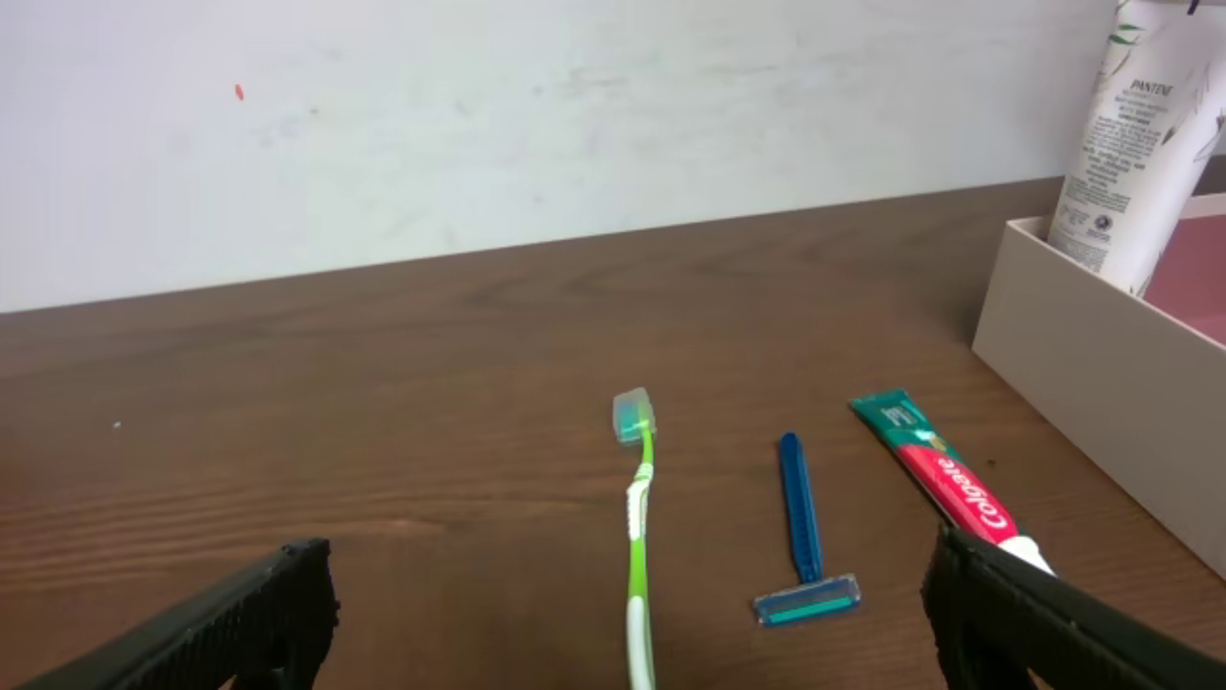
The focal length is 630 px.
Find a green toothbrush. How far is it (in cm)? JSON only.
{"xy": [633, 405], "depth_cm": 37.3}
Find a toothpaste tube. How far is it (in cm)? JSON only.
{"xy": [887, 411], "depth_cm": 35.1}
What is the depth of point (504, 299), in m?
0.523
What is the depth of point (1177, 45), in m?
0.272
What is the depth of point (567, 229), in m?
0.615
